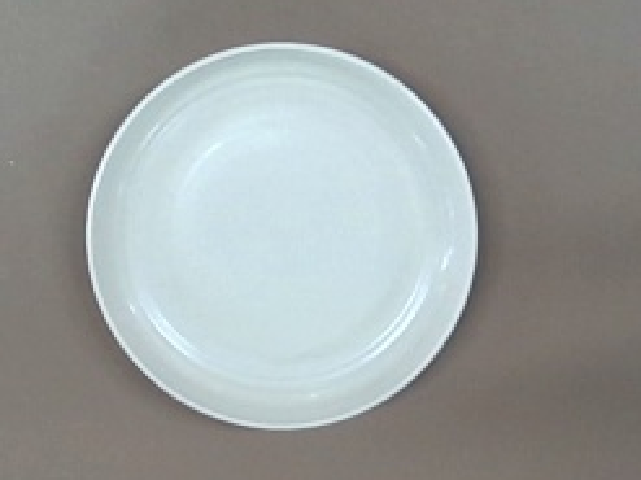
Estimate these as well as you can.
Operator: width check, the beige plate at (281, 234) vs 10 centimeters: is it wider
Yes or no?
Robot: yes
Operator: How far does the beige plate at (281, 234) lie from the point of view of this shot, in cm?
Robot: approximately 53.1 centimeters
